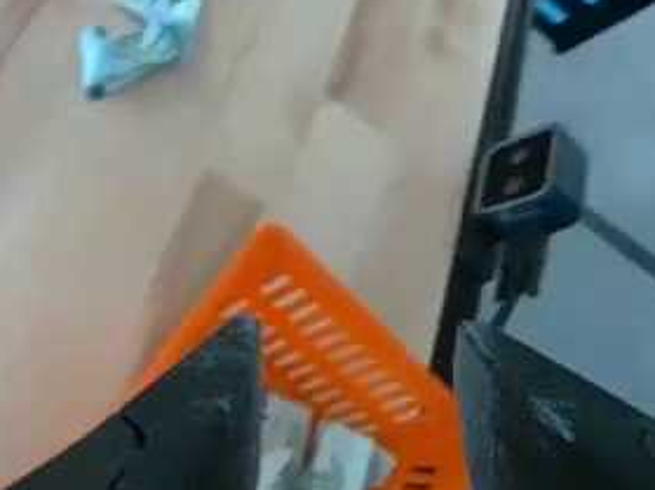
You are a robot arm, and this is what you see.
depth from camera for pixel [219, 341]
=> 10.0cm
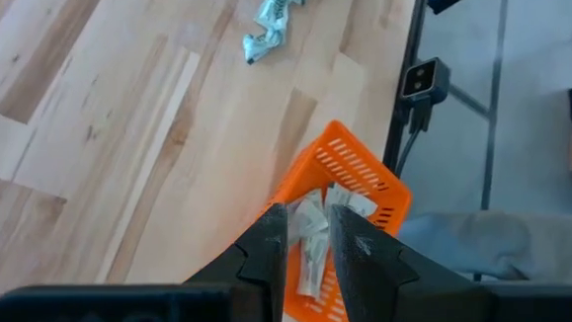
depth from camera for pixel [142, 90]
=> 25.9cm
